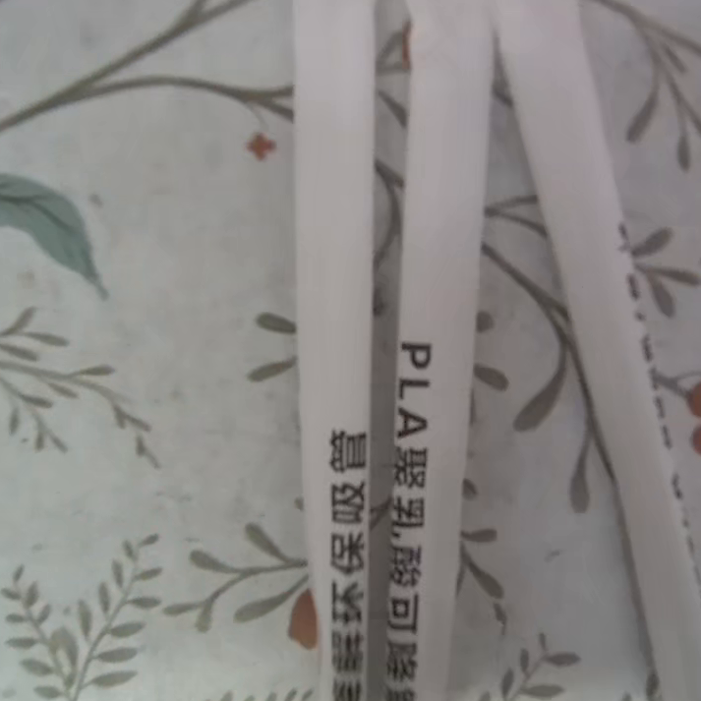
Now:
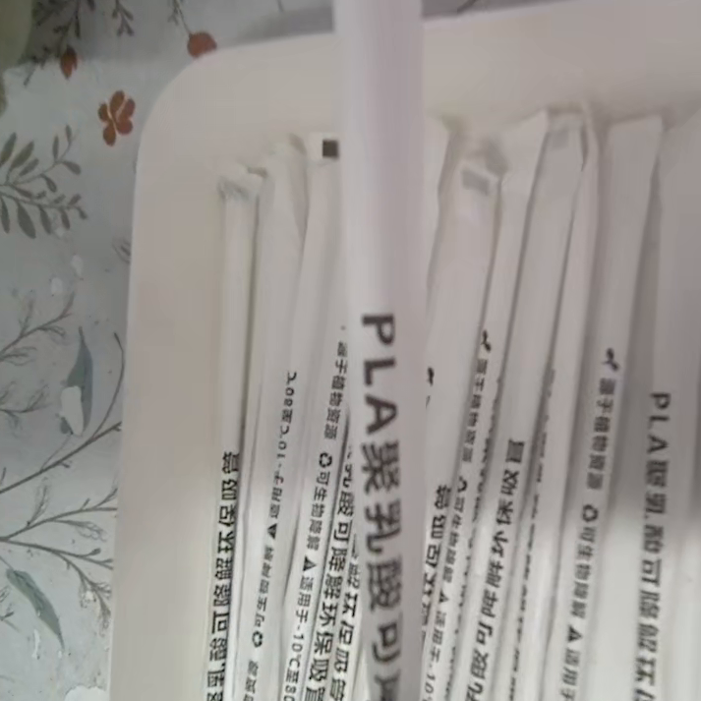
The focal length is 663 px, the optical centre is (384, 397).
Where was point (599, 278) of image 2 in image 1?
out of view
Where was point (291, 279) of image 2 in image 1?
out of view
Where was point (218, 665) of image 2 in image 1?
out of view
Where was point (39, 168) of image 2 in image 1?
out of view
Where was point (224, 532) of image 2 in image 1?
out of view
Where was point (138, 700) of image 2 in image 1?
out of view
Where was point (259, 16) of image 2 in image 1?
out of view
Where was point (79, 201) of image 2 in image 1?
out of view
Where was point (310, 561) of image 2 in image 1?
out of view
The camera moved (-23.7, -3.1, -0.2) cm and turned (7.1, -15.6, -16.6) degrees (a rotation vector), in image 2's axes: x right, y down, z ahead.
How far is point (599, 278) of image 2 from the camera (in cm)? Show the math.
In image 1: out of view, so can't triangulate
Depth ≈ 18.2 cm
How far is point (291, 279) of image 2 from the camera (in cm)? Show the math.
In image 1: out of view, so can't triangulate
Depth ≈ 20.2 cm
